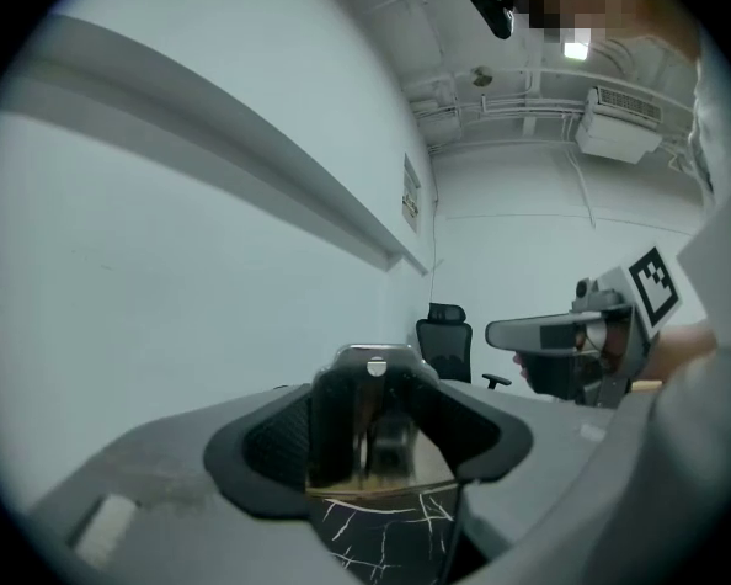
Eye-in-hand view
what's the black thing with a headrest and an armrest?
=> an office chair
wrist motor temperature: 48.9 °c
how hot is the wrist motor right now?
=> the wrist motor is at 48.9 °c.
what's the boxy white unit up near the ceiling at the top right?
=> an air conditioner
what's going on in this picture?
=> a gripper is holding something shiny over a grey table in a white-walled room, with a person holding another device on the right.
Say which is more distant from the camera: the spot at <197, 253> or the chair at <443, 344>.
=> the chair at <443, 344>
